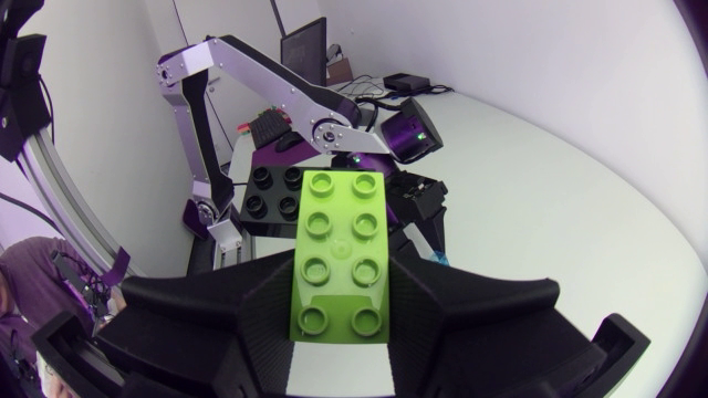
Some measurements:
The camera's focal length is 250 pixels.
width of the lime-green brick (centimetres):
3
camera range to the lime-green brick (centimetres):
9
